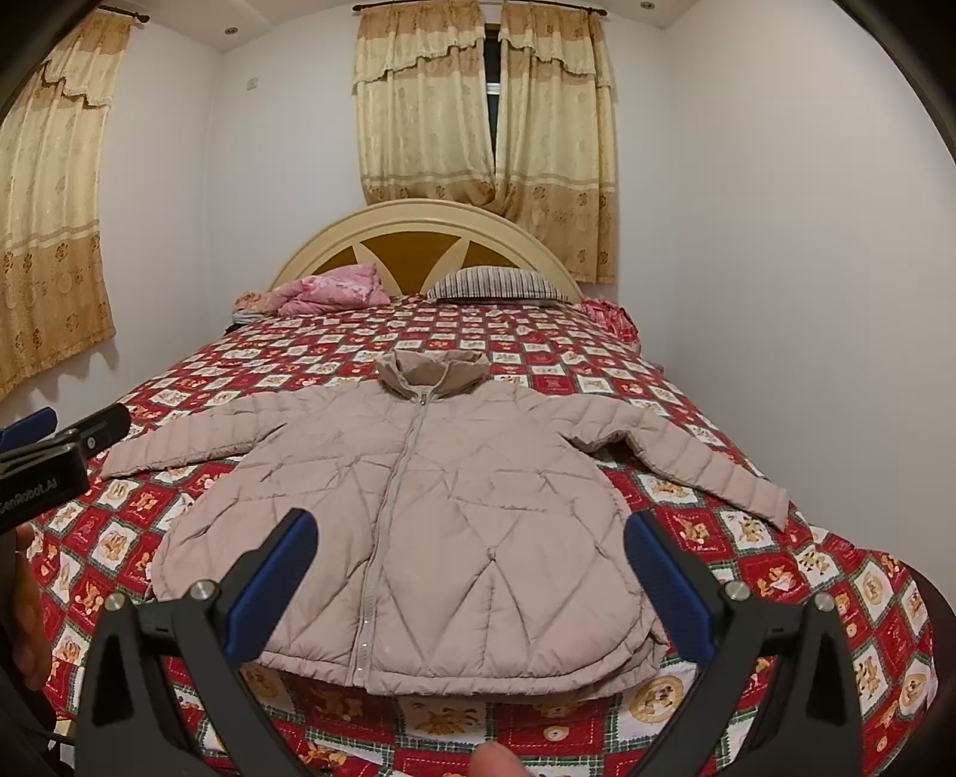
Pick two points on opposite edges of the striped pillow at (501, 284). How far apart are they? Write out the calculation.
Real size ≈ 52.6 cm
Endpoints: (437, 282), (553, 286)
Apparent size = √((553 - 437)² + (286 - 282)²) = 116 px
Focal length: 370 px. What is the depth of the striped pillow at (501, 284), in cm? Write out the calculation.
Distance from the camera = focal length · real size / apparent size = 370 · 52.6 / 116 = 167.8 cm
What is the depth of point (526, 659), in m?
0.18
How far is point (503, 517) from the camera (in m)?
0.29
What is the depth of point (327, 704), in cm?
18.6
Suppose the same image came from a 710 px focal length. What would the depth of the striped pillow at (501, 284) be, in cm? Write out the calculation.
Distance from the camera = focal length · real size / apparent size = 710 · 52.6 / 116 = 321.9 cm
